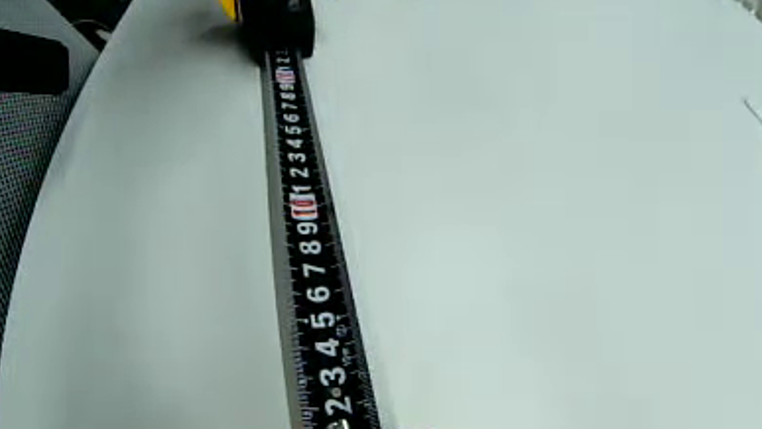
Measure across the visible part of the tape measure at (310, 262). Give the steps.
Real size ≈ 2.6 cm
Opposite edges: (277, 270), (342, 256)
Apparent size = √((342 - 277)² + (270 - 256)²) = 66 px
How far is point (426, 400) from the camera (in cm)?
13.2
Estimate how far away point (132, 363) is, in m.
0.141
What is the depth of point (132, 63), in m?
0.261
